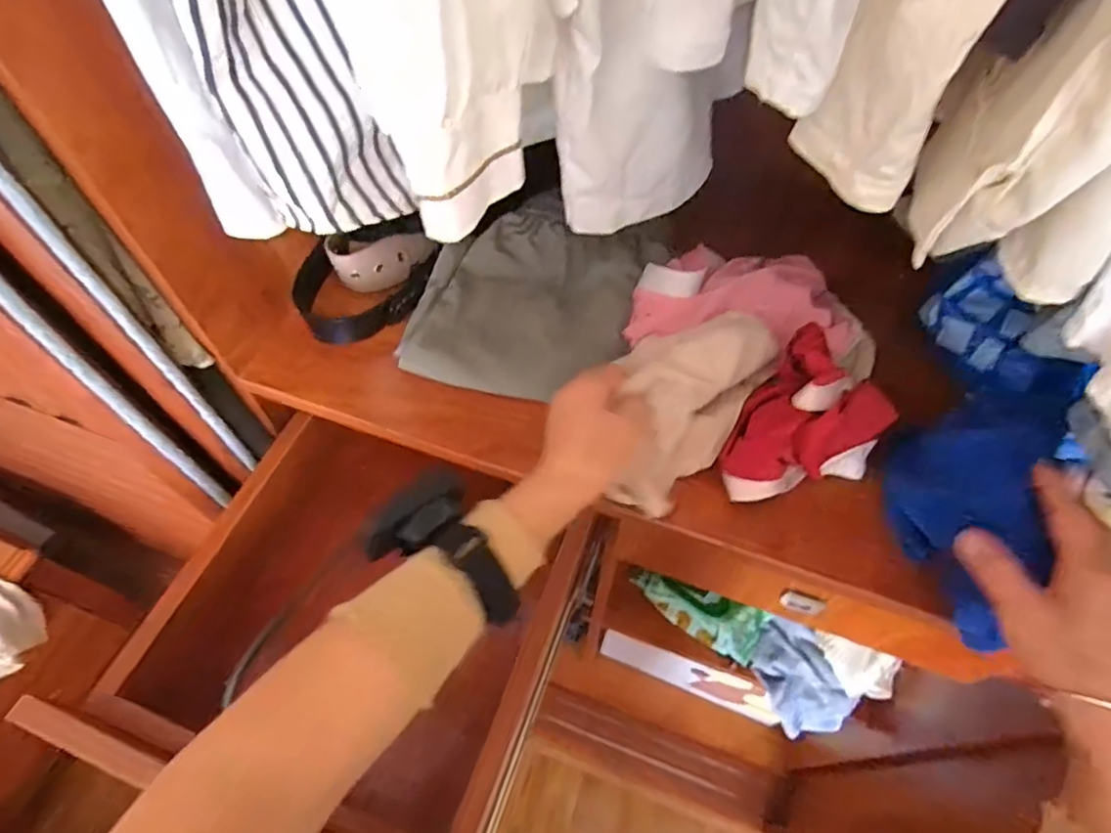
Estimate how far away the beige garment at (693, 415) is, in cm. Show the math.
Opposite edges: (733, 312), (610, 499)
True size ≈ 16.9 cm
Size in the image = √((733 − 610)² + (499 − 312)²) = 224 px
Focal length ≈ 600 px
Depth = focal length × true size / size in the image = 600 × 16.9 / 224 = 45.3 cm
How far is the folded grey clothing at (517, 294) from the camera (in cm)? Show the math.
Opposite edges: (423, 291), (627, 348)
True size ≈ 19.3 cm
Size in the image = √((627 − 423)² + (348 − 291)²) = 212 px
Depth = focal length × true size / size in the image = 600 × 19.3 / 212 = 54.6 cm
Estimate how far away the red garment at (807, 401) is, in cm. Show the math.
Opposite edges: (835, 360), (733, 502)
True size ≈ 13.1 cm
Size in the image = √((835 − 733)² + (502 − 360)²) = 175 px
Depth = focal length × true size / size in the image = 600 × 13.1 / 175 = 44.9 cm
